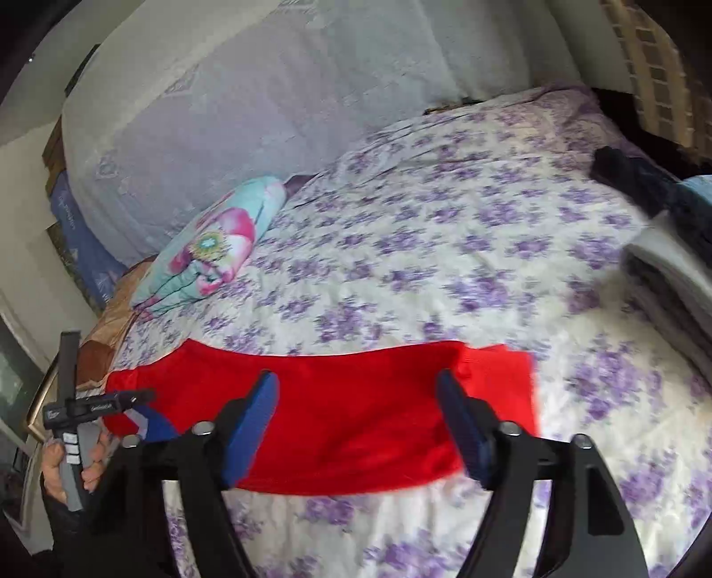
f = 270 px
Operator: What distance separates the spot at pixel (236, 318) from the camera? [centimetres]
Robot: 42.3 centimetres
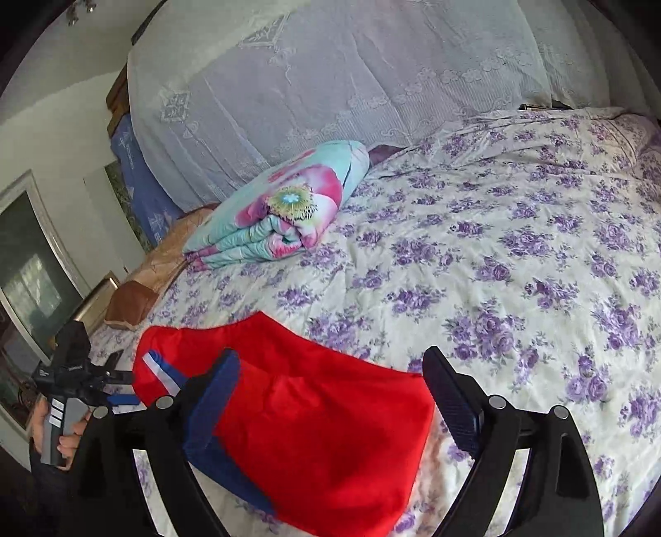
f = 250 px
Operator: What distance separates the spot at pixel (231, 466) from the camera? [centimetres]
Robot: 16.8 centimetres
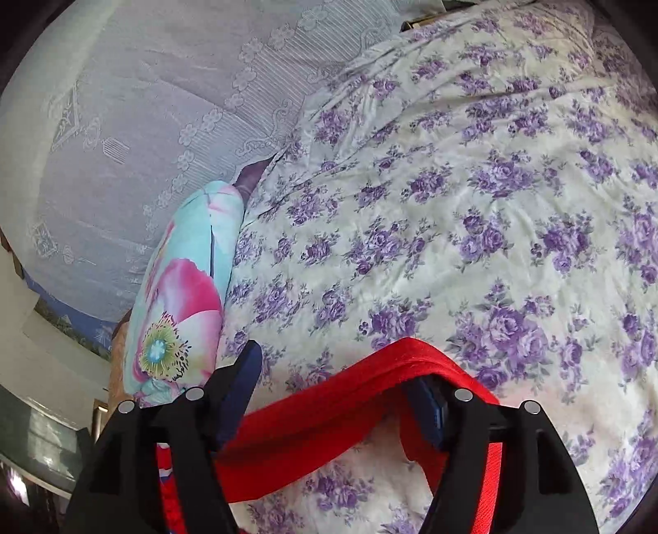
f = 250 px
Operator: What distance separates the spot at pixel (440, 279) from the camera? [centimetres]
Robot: 19.4 centimetres
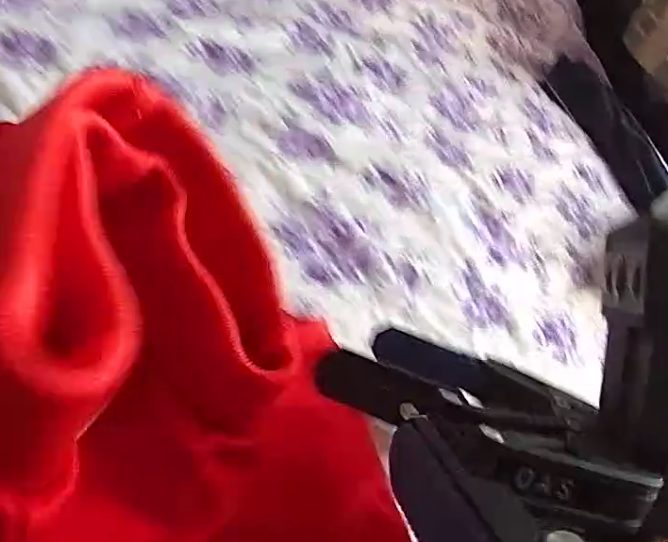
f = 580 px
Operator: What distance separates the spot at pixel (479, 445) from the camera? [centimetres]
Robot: 16.8 centimetres
